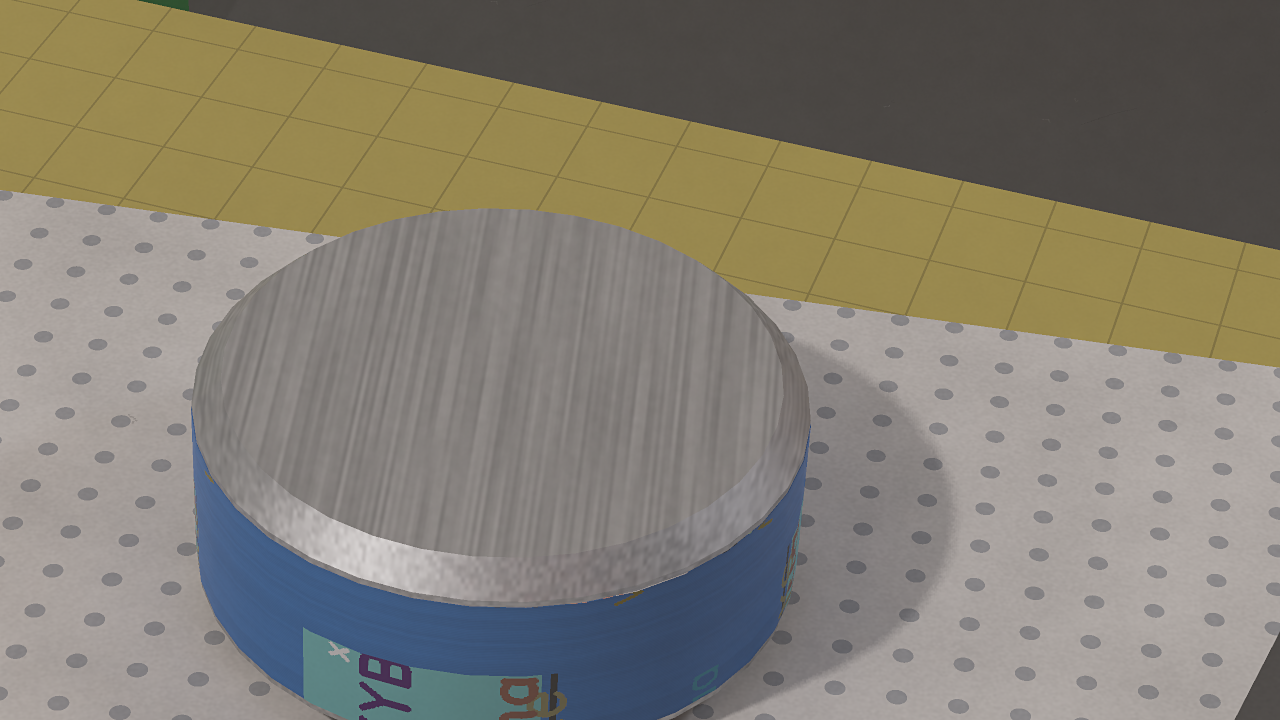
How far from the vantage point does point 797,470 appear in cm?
47.1

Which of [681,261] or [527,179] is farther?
[527,179]

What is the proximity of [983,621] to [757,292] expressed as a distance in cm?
8.3

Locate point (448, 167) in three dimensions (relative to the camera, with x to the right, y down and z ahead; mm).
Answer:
(-32, -32, 579)

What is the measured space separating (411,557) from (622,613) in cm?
2.8

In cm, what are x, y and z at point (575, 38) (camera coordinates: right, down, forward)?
(-3.4, -17.0, 183.9)

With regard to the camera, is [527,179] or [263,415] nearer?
[263,415]

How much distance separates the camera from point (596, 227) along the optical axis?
0.505 metres

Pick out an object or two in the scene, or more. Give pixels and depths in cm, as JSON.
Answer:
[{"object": "can", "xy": [498, 473], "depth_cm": 46.1}]

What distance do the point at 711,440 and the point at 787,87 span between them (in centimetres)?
135.5

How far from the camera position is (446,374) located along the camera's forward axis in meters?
0.477

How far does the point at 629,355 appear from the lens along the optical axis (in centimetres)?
48.2

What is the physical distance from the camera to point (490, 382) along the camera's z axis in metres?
0.476

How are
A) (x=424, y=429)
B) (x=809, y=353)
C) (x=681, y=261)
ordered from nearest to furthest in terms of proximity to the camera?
(x=424, y=429)
(x=681, y=261)
(x=809, y=353)

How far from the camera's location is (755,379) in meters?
0.479

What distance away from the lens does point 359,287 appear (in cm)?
49.1

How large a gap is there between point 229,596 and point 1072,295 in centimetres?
15.8

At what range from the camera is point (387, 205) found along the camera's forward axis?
57.0 centimetres
